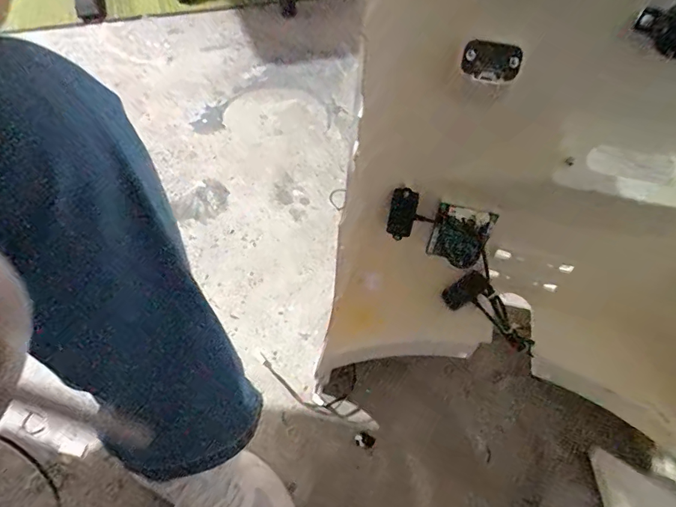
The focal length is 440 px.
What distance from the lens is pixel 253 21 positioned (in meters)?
1.33

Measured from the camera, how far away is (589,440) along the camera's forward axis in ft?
1.87

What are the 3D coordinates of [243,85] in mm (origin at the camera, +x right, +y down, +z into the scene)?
(-237, -420, 1090)

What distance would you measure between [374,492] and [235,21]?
48.49 inches

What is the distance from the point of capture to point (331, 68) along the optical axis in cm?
112.6

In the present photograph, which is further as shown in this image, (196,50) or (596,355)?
(196,50)

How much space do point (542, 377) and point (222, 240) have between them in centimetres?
57.3

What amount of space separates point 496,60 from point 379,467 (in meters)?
0.53

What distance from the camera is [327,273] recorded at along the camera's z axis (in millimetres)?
772

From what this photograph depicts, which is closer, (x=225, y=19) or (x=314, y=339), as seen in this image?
(x=314, y=339)

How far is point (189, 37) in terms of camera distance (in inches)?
47.15

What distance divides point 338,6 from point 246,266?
0.83m

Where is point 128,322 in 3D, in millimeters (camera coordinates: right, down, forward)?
(-172, 56, 360)

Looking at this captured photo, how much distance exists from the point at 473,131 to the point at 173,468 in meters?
0.44

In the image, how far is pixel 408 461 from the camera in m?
0.60

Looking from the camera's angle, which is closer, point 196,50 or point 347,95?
point 347,95

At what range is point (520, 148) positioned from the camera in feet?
1.18

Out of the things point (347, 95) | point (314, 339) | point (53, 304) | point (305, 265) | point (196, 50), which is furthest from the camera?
point (196, 50)

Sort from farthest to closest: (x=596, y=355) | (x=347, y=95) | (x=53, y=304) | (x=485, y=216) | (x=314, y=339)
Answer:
(x=347, y=95) > (x=314, y=339) > (x=596, y=355) > (x=485, y=216) > (x=53, y=304)

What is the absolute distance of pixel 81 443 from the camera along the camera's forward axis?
0.60 meters

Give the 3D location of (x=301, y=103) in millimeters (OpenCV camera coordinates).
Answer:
(-87, -365, 1058)

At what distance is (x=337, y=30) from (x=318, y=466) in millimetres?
1062

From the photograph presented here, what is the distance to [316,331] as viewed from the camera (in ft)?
2.32
